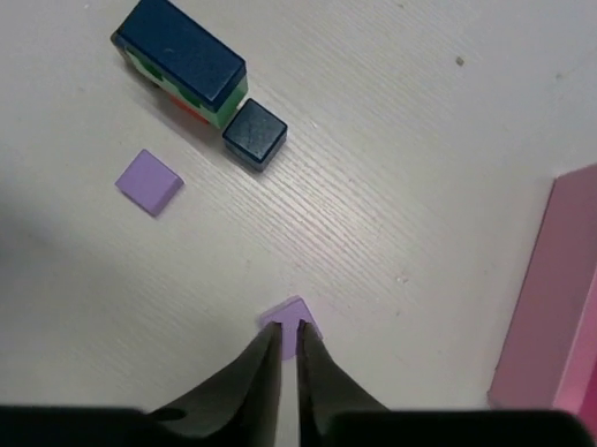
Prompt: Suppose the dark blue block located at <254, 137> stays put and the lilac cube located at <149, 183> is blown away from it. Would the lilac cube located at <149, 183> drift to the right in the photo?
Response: No

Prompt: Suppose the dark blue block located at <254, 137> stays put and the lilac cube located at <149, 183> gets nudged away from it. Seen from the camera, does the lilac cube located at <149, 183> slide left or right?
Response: Left

